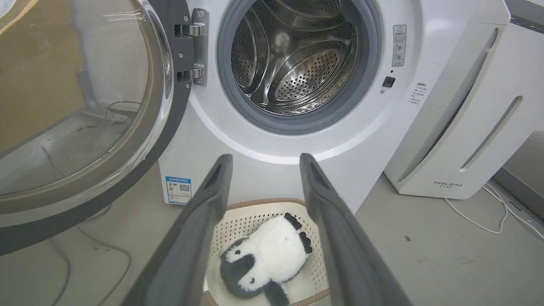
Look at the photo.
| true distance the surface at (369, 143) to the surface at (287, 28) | 48.5cm. |
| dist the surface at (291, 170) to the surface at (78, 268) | 57.2cm. |
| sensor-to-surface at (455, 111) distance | 69.4cm. |
